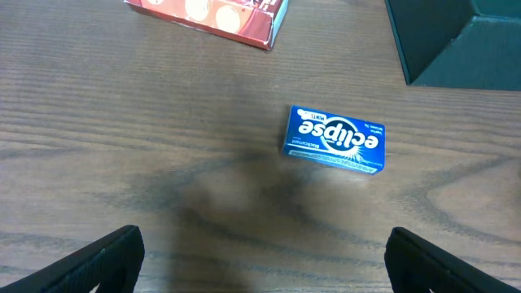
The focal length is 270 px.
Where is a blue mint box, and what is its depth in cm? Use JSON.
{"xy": [337, 141], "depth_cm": 19.8}
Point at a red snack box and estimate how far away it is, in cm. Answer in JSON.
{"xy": [245, 20], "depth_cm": 22.7}
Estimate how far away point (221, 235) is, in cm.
18.7
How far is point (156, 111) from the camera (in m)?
0.221
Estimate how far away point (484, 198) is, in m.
0.214
